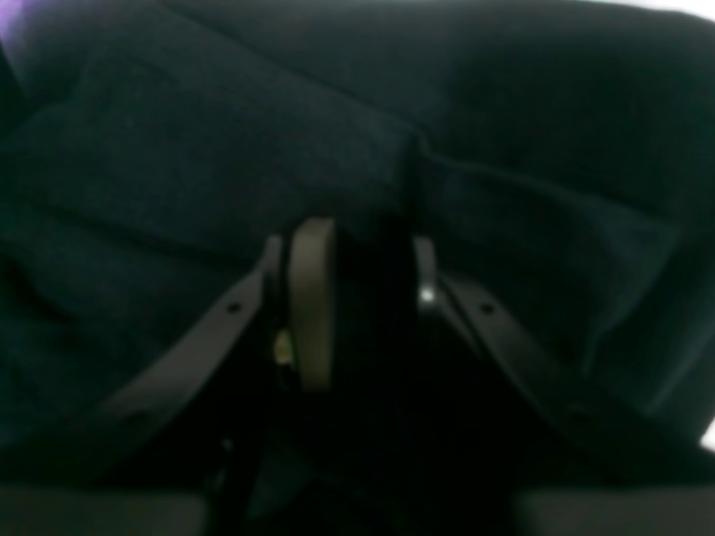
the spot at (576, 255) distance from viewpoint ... 10.8 cm
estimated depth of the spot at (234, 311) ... 8.6 cm
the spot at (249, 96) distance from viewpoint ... 12.3 cm
